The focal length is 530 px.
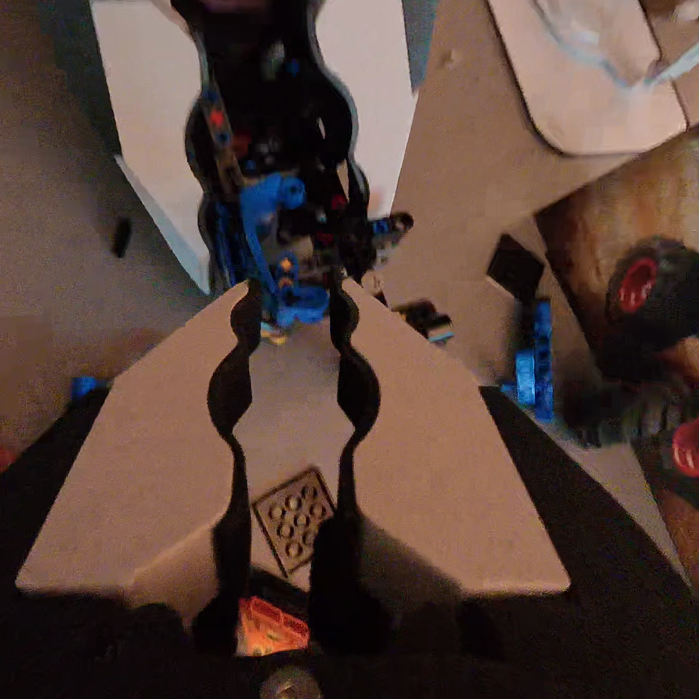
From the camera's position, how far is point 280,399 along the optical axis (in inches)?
8.86

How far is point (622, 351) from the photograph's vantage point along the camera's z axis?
0.308m

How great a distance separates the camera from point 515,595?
6.6 centimetres

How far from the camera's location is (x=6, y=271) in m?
0.182

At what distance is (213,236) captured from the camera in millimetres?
177

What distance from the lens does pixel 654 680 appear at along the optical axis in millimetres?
60

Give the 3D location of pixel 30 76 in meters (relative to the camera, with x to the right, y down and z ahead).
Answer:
(-0.132, -0.113, 0.201)

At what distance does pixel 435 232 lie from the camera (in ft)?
0.949

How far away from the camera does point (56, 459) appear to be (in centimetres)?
7.6

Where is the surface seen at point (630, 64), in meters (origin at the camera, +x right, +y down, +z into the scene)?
(0.205, -0.214, 0.412)

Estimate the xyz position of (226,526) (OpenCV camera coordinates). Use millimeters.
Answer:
(-17, 23, 70)

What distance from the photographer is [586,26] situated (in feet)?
1.256
